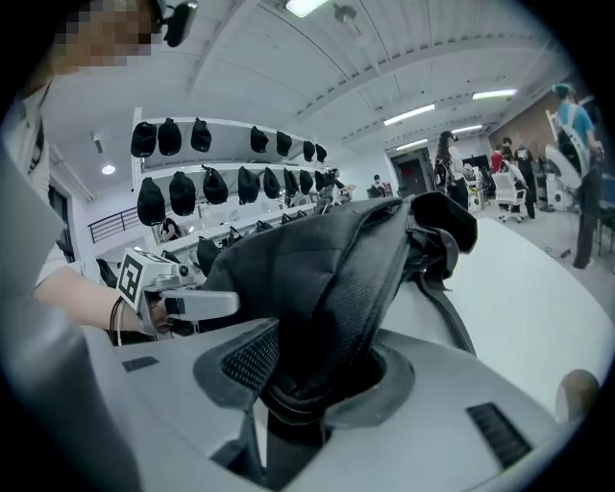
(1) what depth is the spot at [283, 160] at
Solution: 5.6 feet
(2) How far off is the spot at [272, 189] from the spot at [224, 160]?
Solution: 2.8 feet
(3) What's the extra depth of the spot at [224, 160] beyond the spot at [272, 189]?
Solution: 0.8 feet
